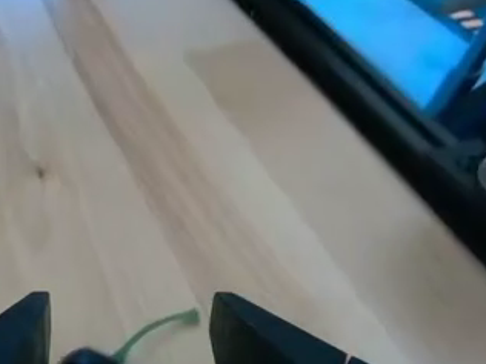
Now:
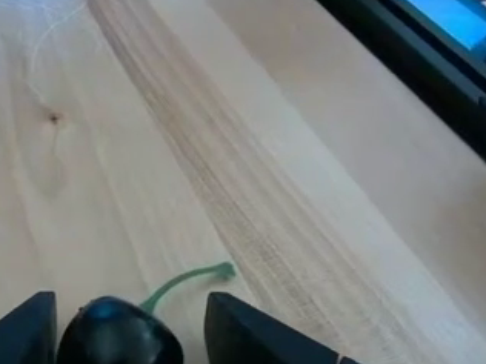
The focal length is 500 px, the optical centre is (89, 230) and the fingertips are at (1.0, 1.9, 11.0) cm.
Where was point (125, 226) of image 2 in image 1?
[105, 274]
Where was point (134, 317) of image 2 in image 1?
out of view
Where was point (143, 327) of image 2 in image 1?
out of view
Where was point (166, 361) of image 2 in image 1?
out of view
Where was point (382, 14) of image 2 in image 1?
[341, 70]
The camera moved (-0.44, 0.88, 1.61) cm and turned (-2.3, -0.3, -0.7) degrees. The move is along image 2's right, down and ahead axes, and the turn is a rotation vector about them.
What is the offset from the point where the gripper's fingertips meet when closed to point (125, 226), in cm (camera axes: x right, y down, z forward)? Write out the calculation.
Same point in image 1: (105, 274)
Lens distortion: small
With the camera's turn undone = (105, 274) rotated by (2.3, 0.3, 0.7) degrees = (107, 254)
Shift in y = 254 - 226 = 28 px
Pixels from centre = 254 - 230 = 24 px
Depth = (focal length * move down - pixels from centre * move ahead) / shift = (500 * 0.88 - 24 * 1.61) / 28 = (440 - 38.64) / 28 = 401.36 / 28 = 14.3 cm
Right of the camera = (x - centre x) * depth / focal length = (125 - 89) * 14.3 / 500 = 1.0 cm
Down from the camera = (y - centre y) * depth / focal length = (226 - 230) * 14.3 / 500 = -0.1 cm
Offset = (right, down, depth) - fingertips = (1.0, -0.1, 14.3) - (1.0, 1.9, 11.0) = (0.0, -2.0, 3.3) cm
If I closed now, would that point be between the fingertips? no
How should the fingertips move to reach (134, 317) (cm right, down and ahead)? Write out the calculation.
Same point in image 1: out of view, so can't triangulate
Depth: about 9.8 cm
Right of the camera = (x - centre x) * depth / focal length = (134 - 89) * 9.8 / 500 = 0.9 cm
Down from the camera = (y - centre y) * depth / focal length = (317 - 230) * 9.8 / 500 = 1.7 cm
Offset = (right, down, depth) - fingertips = (0.9, 1.7, 9.8) - (1.0, 1.9, 11.0) = (-0.1, -0.2, -1.2) cm
If I closed now, would that point be between the fingertips? yes
